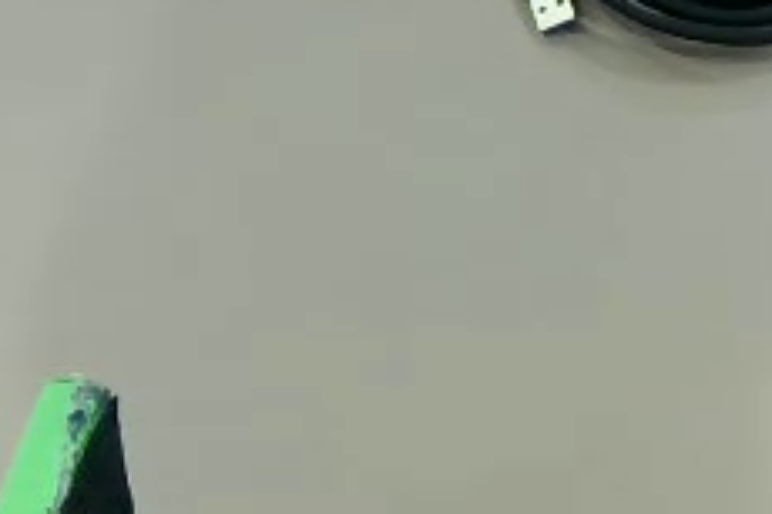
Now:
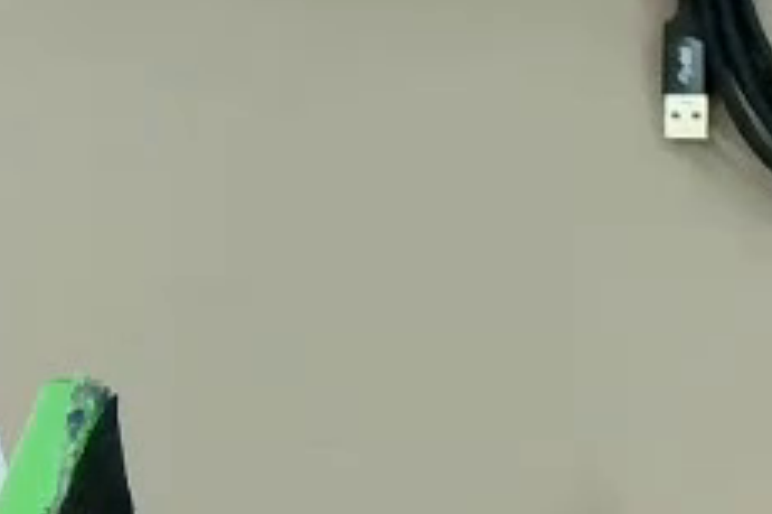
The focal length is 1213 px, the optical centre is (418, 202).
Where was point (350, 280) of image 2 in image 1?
[283, 222]
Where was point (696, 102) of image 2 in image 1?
out of view
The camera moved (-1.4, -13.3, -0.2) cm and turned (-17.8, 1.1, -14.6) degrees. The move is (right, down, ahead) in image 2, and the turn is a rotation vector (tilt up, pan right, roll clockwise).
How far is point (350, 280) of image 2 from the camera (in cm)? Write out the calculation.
Same point in image 1: (283, 222)
Lens distortion: small
Without the rotation = (283, 222) rotated by (17.8, -1.1, 14.6) degrees = (301, -202)
Disparity in y = -202 - 280 = -482 px
Pixels from centre = -202 - 202 = -404 px
Depth = (focal length * move down - pixels from centre * move ahead) / disparity = (1213 * (-13.3) - (-404) * (-0.2)) / (-482) = (-16132.9 - 80.8) / (-482) = -16213.7 / (-482) = 33.6 cm
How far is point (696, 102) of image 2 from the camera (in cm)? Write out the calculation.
Same point in image 1: out of view, so can't triangulate
Depth by eye ~ 33.4 cm
